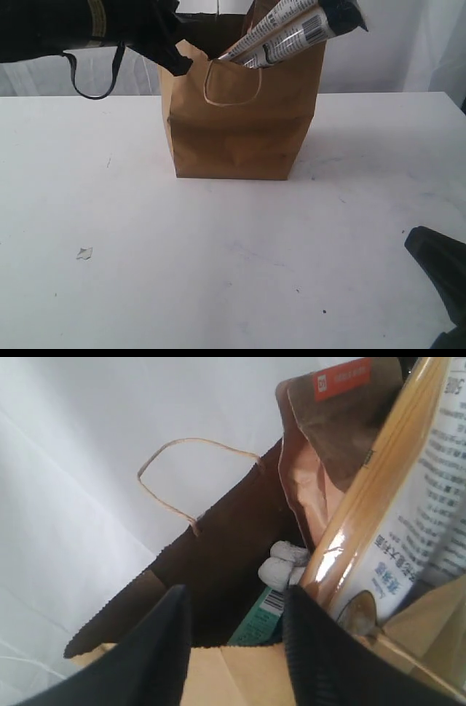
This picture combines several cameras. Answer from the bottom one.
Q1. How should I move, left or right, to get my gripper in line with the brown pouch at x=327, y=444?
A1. Right.

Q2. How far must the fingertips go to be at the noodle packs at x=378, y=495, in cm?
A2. 9.4 cm.

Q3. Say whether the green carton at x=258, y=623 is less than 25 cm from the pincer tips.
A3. Yes.

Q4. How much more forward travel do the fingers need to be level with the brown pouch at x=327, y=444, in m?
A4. 0.096 m.

